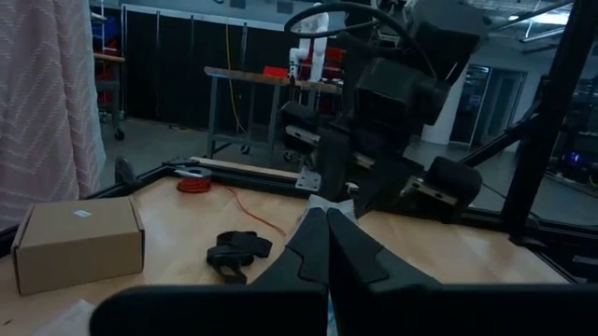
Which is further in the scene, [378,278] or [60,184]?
[60,184]

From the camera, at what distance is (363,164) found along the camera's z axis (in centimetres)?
27.3

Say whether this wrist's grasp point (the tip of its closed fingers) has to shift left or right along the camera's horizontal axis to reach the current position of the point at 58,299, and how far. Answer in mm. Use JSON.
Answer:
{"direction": "left", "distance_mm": 238}

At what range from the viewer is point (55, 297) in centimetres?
28.3

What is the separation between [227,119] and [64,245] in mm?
3593

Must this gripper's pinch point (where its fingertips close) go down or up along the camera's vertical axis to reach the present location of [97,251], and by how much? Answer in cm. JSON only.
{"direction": "down", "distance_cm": 6.2}

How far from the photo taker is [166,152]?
328.7cm

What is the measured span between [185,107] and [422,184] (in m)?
4.823

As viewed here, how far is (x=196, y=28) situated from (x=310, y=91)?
9.093 feet

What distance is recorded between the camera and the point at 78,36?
1.123 metres

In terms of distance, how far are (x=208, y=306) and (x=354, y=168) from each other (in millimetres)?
244

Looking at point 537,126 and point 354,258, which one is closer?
point 354,258

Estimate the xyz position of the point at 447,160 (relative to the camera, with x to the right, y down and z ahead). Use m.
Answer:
(0.122, -0.009, 0.252)

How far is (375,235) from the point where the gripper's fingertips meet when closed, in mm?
425

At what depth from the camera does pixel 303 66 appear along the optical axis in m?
2.696

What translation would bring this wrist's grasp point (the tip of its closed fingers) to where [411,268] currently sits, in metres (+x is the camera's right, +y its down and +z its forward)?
(0.014, 0.002, -0.045)

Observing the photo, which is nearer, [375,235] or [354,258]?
[354,258]

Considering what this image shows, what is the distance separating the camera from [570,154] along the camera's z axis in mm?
4409

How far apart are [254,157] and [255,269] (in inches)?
125.98

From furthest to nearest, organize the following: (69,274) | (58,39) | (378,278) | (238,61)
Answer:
1. (238,61)
2. (58,39)
3. (69,274)
4. (378,278)

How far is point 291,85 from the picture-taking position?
2.693 metres

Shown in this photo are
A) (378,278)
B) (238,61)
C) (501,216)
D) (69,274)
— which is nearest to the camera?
(378,278)

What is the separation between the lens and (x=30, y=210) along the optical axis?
328 millimetres

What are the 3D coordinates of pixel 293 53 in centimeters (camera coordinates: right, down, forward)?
(-6.2, -102.4, 263.8)

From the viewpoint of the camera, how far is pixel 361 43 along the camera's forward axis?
0.919 ft

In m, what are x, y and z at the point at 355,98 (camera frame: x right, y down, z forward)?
(0.046, -0.060, 0.253)

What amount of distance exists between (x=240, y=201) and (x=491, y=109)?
5.283m
